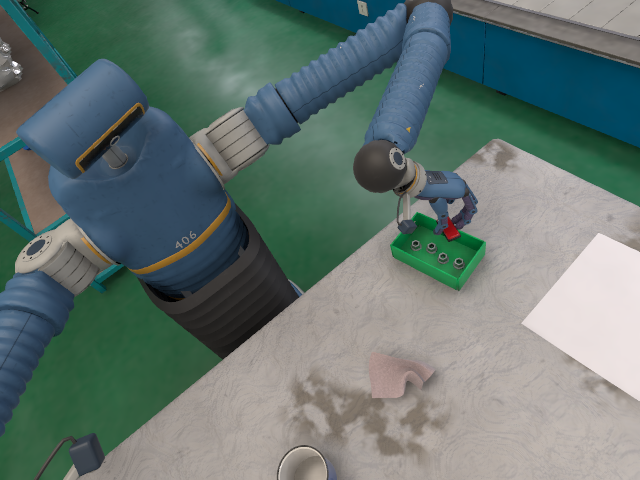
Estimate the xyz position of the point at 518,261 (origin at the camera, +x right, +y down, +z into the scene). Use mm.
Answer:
(419, 45, 900)

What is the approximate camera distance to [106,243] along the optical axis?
0.92 metres

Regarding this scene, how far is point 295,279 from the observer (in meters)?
2.06

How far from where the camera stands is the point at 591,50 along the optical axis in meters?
1.81

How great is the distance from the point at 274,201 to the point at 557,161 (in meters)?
1.46

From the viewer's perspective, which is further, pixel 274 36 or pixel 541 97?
pixel 274 36

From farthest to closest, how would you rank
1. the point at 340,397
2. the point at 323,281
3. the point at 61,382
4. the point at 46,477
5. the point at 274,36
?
1. the point at 274,36
2. the point at 61,382
3. the point at 46,477
4. the point at 323,281
5. the point at 340,397

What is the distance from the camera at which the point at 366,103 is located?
2704 millimetres

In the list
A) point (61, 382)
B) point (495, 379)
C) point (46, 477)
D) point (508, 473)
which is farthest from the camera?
point (61, 382)

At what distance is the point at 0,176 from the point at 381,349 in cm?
373.4

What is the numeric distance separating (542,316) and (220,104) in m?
2.84

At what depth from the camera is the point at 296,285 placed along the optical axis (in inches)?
74.40

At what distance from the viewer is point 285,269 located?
2.12 metres

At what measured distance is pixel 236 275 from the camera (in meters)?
1.05

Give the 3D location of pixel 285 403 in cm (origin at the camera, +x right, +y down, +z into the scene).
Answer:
(-6.9, 32.8, 85.5)

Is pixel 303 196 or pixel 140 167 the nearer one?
pixel 140 167

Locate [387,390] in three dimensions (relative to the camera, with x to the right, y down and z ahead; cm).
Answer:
(12.8, 28.6, 81.1)

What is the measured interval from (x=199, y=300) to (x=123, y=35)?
440.8 cm

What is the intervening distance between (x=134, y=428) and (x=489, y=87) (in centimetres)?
255.4

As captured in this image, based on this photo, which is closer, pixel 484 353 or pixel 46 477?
pixel 484 353

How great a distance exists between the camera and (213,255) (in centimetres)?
111.9

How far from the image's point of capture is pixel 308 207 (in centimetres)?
231.6

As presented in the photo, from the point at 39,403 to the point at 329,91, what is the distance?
2.06 meters
